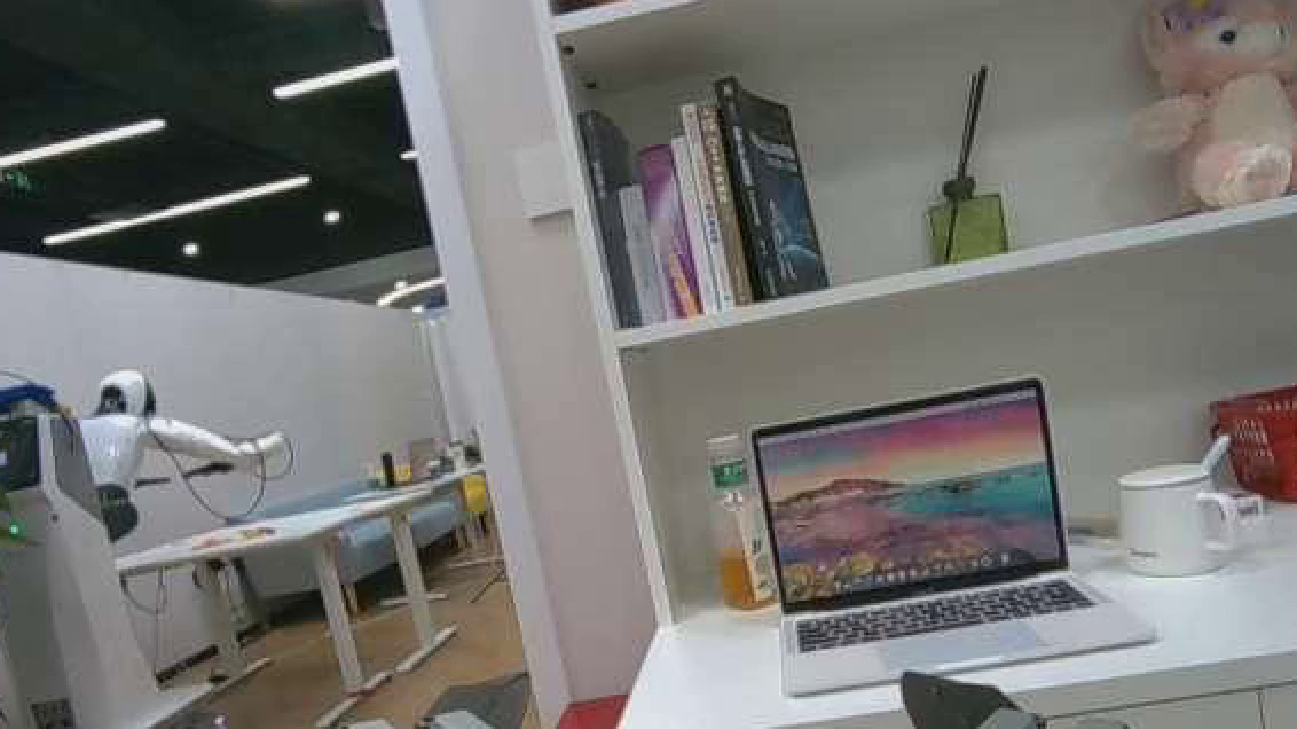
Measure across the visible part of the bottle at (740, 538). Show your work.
Real size ≈ 19.6 cm
Edge pixels: (729, 437), (749, 607)
Size in pixels = √((749 − 729)² + (607 − 437)²) = 171 px
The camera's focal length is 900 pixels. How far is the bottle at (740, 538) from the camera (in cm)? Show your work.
Depth = focal length × real size / size in pixels = 900 × 19.6 / 171 = 103.2 cm
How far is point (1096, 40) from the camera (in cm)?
111.2
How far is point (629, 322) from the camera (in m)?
1.050
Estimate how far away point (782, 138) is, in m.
1.118
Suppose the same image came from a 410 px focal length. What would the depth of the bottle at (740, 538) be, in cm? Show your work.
Depth = focal length × real size / size in pixels = 410 × 19.6 / 171 = 47.0 cm
